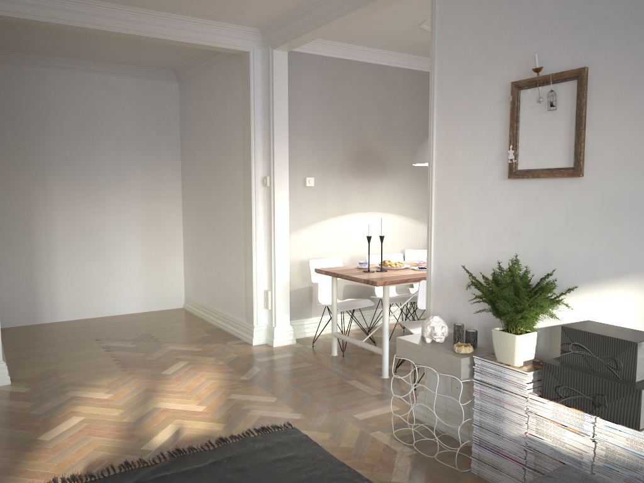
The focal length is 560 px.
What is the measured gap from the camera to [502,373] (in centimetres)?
255

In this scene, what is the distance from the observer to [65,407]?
11.8 ft

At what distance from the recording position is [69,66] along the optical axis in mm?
5870

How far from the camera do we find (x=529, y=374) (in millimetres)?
2454

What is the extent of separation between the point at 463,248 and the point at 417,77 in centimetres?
337

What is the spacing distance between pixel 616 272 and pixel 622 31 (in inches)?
38.7

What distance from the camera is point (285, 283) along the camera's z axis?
5070 millimetres

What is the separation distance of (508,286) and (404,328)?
3.18 meters

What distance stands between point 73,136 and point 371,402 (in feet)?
14.4

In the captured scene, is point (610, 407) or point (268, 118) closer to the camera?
point (610, 407)

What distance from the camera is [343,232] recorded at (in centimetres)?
555

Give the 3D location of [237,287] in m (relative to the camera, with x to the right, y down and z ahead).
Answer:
(-0.82, 0.36, 5.41)

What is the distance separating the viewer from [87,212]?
612 centimetres

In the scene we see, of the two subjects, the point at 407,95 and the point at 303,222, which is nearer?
the point at 303,222

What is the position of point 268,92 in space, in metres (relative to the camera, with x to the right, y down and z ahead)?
(-0.47, -1.39, 4.88)

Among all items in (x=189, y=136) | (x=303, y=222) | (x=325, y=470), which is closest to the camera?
(x=325, y=470)

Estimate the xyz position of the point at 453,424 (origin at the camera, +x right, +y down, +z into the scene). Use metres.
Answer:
(0.74, 0.99, 3.17)

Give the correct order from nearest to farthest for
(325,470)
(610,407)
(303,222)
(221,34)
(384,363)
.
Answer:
(610,407), (325,470), (384,363), (221,34), (303,222)

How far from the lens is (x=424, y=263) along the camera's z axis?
15.5 ft

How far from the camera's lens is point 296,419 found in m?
3.41

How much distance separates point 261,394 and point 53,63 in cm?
425

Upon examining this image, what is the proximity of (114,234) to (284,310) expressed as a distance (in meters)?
2.44

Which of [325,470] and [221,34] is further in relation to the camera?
[221,34]
